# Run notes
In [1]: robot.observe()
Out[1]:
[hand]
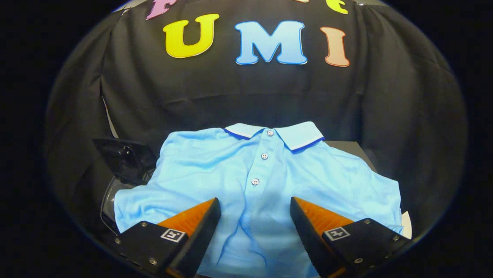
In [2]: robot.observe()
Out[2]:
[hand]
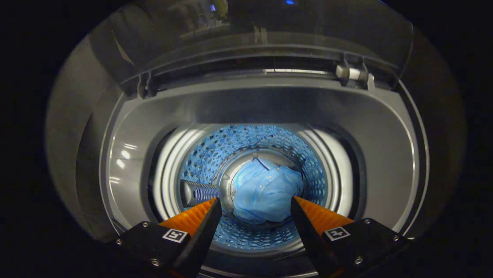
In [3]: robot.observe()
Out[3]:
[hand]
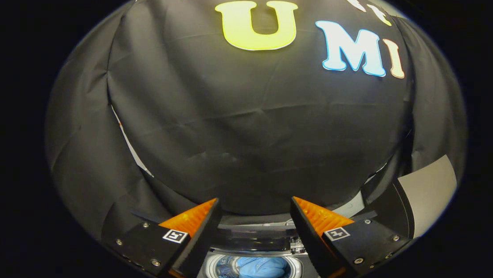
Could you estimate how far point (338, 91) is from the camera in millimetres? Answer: The camera is 515 mm from point (338, 91).
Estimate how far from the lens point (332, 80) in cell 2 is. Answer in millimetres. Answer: 102 mm.
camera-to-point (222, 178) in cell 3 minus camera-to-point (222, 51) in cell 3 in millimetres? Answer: It's 260 mm farther away.
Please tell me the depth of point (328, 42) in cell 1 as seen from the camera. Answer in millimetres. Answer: 496 mm, roughly.
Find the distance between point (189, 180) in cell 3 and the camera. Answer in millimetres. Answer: Estimated at 655 mm.
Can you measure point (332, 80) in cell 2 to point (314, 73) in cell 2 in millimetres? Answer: They're about 19 mm apart.
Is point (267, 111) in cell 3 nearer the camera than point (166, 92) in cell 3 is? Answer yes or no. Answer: No
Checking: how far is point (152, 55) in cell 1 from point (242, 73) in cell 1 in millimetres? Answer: About 557 mm.
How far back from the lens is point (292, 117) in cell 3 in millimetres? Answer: The depth is 595 mm.
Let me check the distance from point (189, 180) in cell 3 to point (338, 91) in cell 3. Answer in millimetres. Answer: Roughly 845 mm in a straight line.
